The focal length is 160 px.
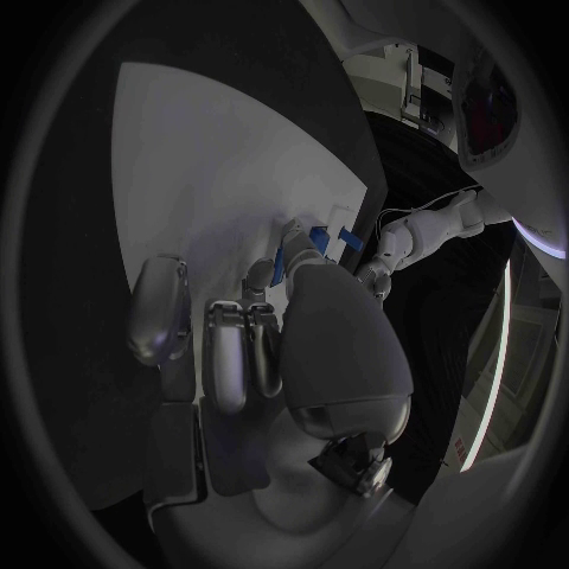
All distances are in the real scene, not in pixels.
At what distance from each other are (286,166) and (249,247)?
0.06 meters

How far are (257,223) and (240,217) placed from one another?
20 mm

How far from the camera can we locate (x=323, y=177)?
167mm

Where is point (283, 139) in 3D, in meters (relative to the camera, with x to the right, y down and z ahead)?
(0.003, -0.091, 0.106)

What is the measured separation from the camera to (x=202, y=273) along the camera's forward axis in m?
0.11

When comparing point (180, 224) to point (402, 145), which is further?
point (402, 145)

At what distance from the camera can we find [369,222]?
51.2 cm

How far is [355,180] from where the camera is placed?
0.796ft

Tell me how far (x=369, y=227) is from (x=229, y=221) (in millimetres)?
615

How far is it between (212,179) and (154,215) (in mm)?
38

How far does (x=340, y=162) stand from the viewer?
0.18 metres

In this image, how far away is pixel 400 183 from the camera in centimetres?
94.8

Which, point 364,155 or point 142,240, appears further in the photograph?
point 364,155

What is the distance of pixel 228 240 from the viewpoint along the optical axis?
4.47 inches

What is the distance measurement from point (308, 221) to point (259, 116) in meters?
0.12

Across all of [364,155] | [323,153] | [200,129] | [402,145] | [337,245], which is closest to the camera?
[200,129]

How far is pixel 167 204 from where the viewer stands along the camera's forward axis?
7.0 centimetres

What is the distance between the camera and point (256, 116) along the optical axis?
82 mm

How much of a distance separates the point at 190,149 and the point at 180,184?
0.052 ft

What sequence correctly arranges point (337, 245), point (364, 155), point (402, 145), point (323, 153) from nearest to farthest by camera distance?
point (323, 153), point (364, 155), point (337, 245), point (402, 145)

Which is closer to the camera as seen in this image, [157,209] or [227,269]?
[157,209]

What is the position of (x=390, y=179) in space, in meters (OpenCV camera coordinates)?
(0.870, -0.662, 0.985)

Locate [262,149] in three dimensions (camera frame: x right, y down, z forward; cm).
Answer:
(-1.3, -7.6, 9.8)
